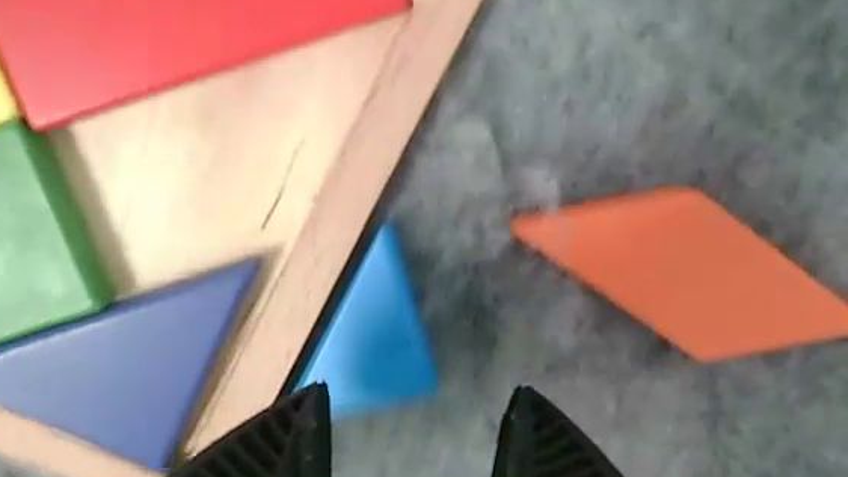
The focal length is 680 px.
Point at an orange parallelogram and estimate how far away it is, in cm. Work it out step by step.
Position in the image: (678, 270)
Opposite edges: (647, 326), (725, 209)
Size in pixels = sqrt((725 - 647)**2 + (326 - 209)**2) = 141 px
Real size ~ 2.6 cm
Distance from the camera = focal length * real size / size in pixels = 680 * 2.6 / 141 = 12.5 cm
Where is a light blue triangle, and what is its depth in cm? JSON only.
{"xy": [368, 341], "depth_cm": 13.4}
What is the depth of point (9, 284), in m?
0.13
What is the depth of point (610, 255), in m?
0.13
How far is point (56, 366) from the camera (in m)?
0.13
